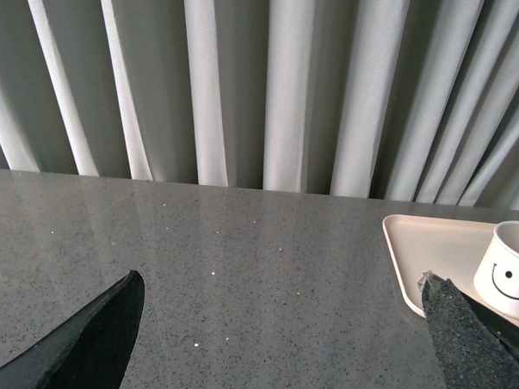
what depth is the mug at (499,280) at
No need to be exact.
about 16in
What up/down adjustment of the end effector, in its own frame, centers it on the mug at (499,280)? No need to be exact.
down 8in
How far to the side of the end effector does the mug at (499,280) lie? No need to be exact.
right 11in
